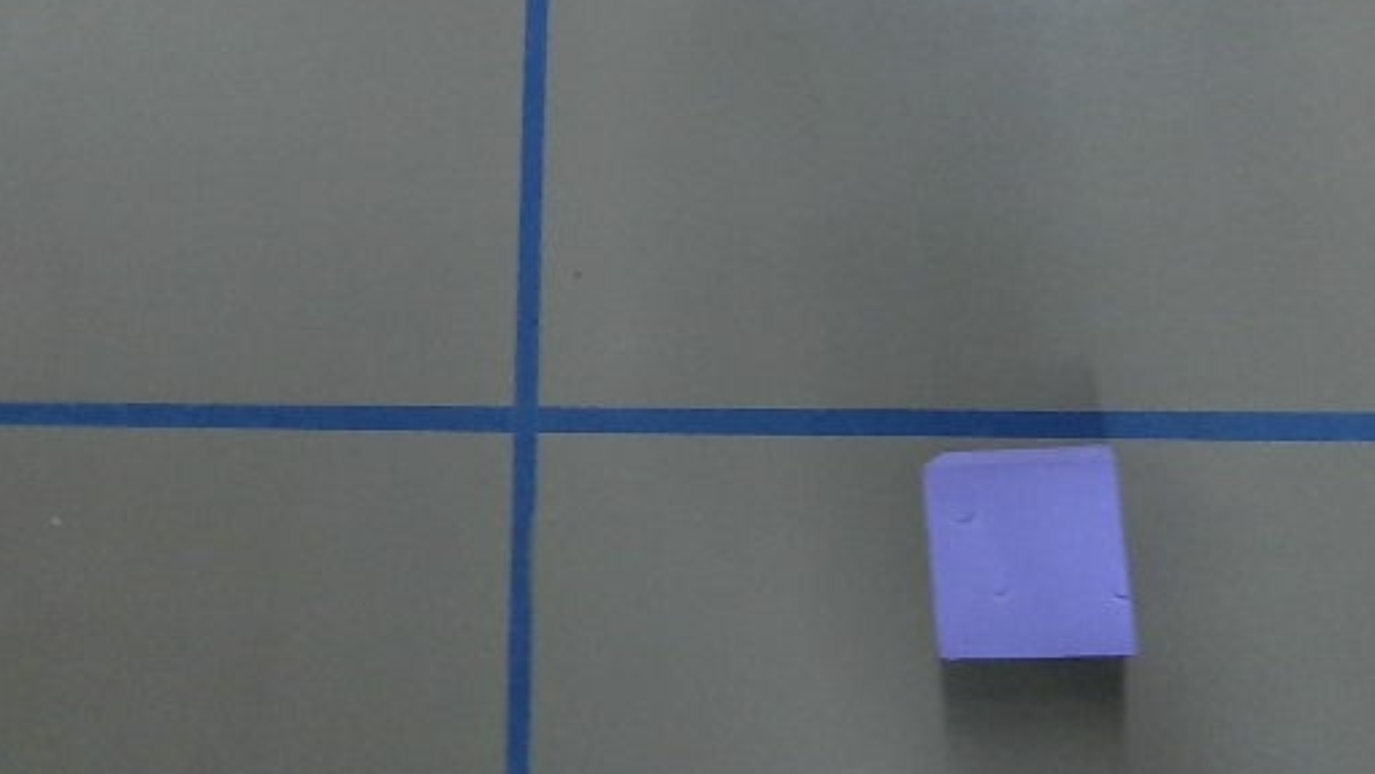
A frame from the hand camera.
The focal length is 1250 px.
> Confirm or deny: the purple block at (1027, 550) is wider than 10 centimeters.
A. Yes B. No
B.
